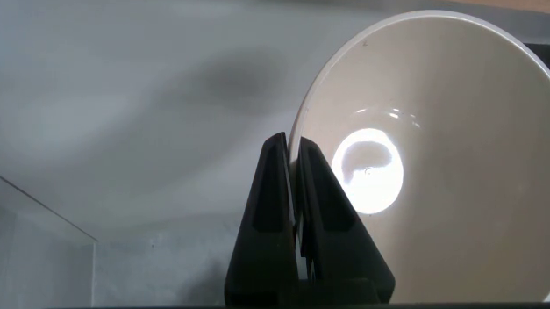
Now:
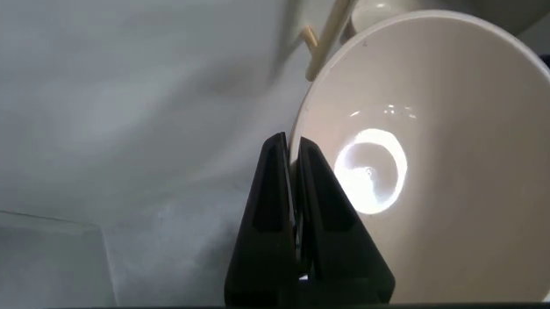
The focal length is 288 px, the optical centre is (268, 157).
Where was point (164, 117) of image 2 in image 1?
[218, 162]
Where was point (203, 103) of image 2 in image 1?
[247, 157]
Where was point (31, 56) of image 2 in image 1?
[180, 118]
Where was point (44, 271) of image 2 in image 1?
[50, 274]
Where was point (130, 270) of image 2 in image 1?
[112, 292]
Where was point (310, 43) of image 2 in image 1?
hidden
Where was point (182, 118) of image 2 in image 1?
[228, 165]
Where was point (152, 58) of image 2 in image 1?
[237, 128]
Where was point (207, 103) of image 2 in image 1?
[249, 158]
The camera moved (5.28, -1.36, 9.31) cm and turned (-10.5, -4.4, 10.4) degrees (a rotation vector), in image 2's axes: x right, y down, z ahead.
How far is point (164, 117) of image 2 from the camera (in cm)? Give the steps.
Same point in image 1: (218, 162)
Lens distortion: small
With the camera's turn undone = (218, 162) rotated by (10.5, 4.4, -10.4) degrees = (237, 116)
Disparity in x = 237 − 164 = 73 px
Pixels from centre = 237 − 268 = -31 px
Depth = (focal length × move right − pixels from centre × move ahead) / disparity = (288 × 5.28 − (-31) × 9.31) / 73 = (1520.64 − (-288.61)) / 73 = 1809.25 / 73 = 24.8 cm
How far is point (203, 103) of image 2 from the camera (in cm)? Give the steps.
Same point in image 1: (247, 157)
Lens distortion: small
With the camera's turn undone = (247, 157) rotated by (10.5, 4.4, -10.4) degrees = (264, 106)
Disparity in x = 264 − 203 = 61 px
Pixels from centre = 264 − 268 = -4 px
Depth = (focal length × move right − pixels from centre × move ahead) / disparity = (288 × 5.28 − (-4) × 9.31) / 61 = (1520.64 − (-37.24)) / 61 = 1557.88 / 61 = 25.5 cm
